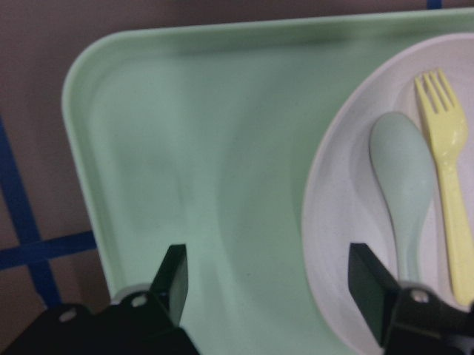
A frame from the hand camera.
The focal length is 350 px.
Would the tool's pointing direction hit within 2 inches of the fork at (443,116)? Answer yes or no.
no
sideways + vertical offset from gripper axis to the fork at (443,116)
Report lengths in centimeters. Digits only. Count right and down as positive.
10.1, -6.4
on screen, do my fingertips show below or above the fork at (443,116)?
below
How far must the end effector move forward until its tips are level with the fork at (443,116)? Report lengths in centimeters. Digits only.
5.4
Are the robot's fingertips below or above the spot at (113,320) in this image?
above
